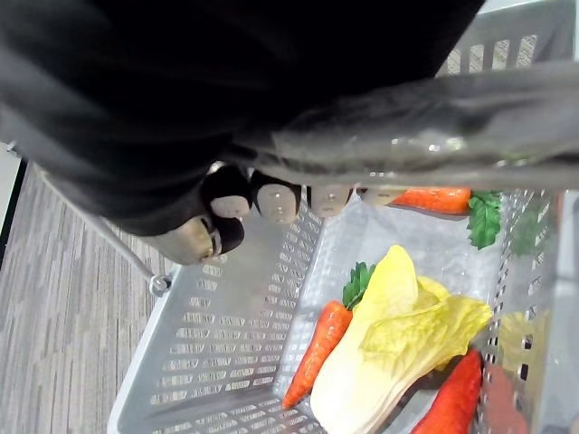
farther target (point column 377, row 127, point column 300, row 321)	Point column 300, row 321
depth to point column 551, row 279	12.1 centimeters
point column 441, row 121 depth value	5.2 centimeters
